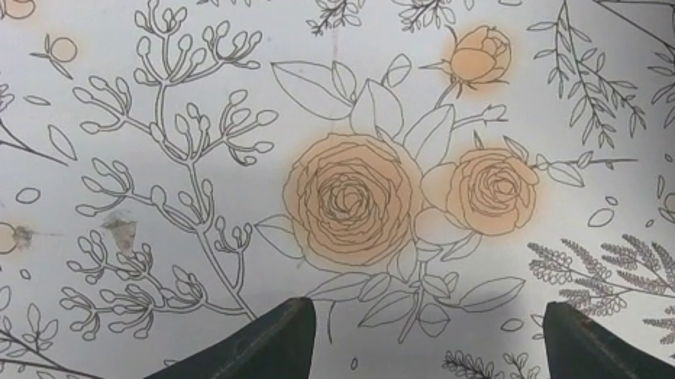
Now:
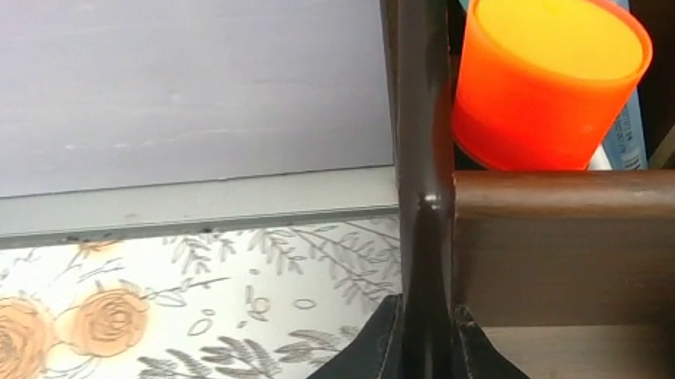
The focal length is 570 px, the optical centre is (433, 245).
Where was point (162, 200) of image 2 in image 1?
out of view
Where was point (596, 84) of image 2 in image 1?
out of view
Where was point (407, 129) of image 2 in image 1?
moved
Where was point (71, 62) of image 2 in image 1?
out of view
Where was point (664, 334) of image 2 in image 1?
out of view
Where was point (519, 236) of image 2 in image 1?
out of view
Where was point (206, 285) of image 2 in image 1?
out of view
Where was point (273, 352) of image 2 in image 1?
out of view
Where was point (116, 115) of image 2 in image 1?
out of view
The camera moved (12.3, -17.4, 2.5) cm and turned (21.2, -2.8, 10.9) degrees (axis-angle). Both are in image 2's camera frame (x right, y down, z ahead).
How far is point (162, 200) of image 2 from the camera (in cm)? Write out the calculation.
In image 1: out of view, so can't triangulate
Depth by eye ≈ 24.1 cm
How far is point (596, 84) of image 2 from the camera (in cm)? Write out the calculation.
In image 1: out of view, so can't triangulate
Depth by eye ≈ 10.0 cm
